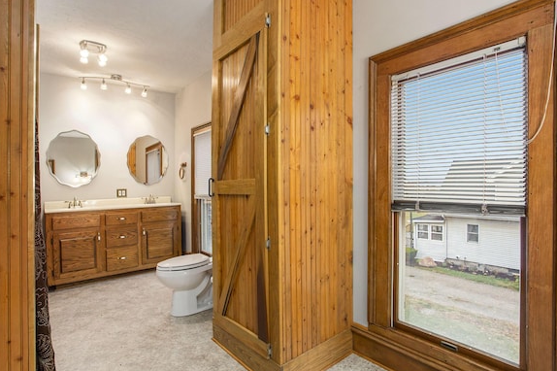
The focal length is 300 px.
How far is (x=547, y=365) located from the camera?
1.33 meters

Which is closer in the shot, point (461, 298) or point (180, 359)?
point (461, 298)

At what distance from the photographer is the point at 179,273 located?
2.81 meters

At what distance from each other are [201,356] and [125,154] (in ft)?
11.6

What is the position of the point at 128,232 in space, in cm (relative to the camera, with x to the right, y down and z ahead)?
(-204, 65, 415)

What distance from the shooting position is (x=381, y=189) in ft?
6.59

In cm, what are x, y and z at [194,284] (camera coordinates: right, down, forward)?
(-82, 96, 294)

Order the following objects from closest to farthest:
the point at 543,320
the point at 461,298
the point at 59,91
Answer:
the point at 543,320, the point at 461,298, the point at 59,91

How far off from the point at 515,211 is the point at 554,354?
670mm

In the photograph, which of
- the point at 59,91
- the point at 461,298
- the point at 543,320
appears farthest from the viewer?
the point at 59,91

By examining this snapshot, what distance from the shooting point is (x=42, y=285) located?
6.04 ft

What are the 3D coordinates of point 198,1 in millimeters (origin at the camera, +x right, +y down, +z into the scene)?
(-674, -1558, 2591)

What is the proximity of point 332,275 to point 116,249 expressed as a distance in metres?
3.22

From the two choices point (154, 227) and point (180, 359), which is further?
point (154, 227)

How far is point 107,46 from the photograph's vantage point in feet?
11.2

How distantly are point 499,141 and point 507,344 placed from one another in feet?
3.51

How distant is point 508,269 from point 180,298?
8.72 feet

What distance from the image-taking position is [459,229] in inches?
67.4

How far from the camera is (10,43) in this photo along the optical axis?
1.23m

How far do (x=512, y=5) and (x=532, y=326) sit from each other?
5.16 ft

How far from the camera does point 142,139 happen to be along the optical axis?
4.83 meters

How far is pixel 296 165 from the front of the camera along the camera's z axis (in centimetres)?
186

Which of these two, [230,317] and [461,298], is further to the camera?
[230,317]
